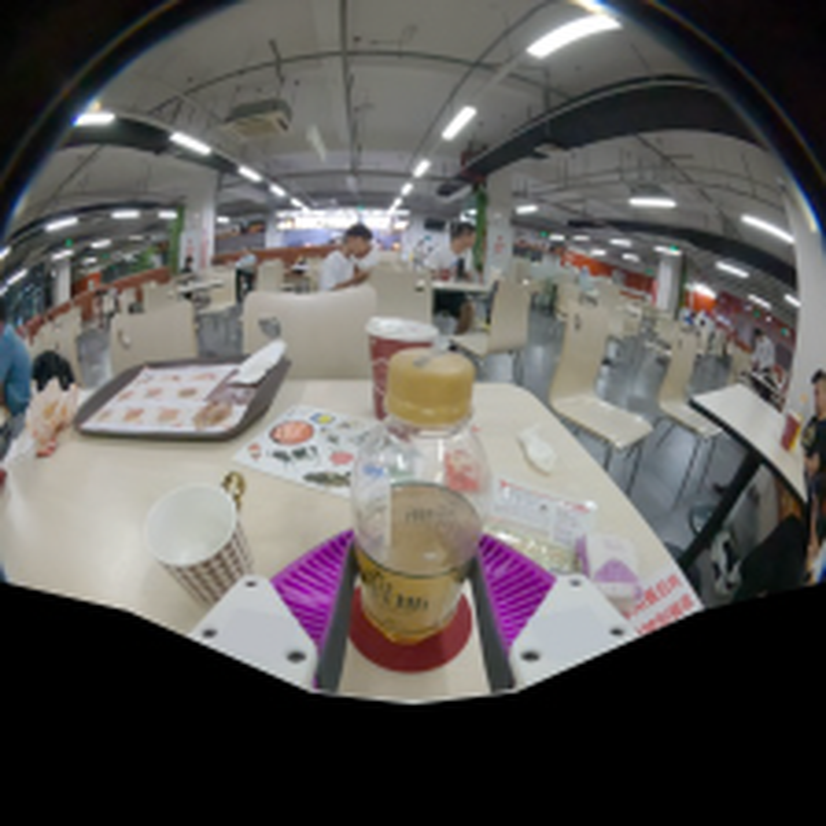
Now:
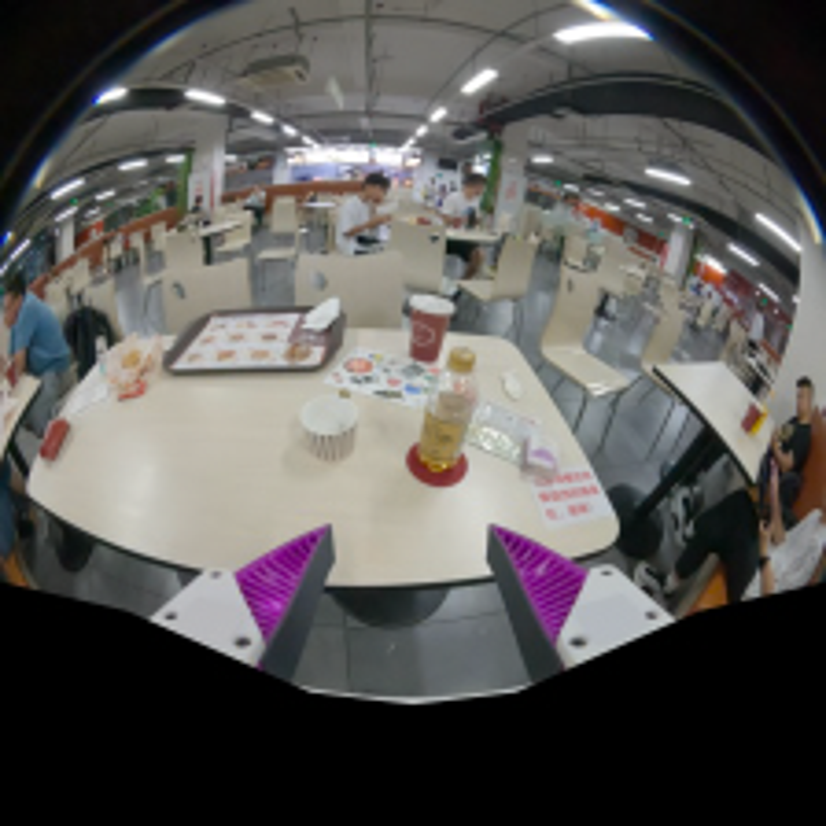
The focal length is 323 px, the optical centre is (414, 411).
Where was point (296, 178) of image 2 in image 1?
[287, 243]
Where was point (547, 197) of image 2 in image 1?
[534, 251]
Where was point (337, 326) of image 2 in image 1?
[272, 377]
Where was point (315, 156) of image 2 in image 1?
[305, 221]
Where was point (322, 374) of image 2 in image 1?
[236, 445]
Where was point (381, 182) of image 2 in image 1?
[363, 233]
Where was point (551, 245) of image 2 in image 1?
[543, 297]
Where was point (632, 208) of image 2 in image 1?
[618, 248]
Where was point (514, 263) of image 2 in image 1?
[509, 310]
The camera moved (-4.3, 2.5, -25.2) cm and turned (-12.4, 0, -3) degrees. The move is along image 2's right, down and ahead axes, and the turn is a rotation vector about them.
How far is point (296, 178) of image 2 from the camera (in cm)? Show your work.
Same point in image 1: (287, 243)
Lens distortion: too large to triangulate
Depth: about 538.9 cm
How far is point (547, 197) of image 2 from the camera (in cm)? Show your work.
Same point in image 1: (534, 251)
Lens distortion: too large to triangulate
Depth: about 567.5 cm
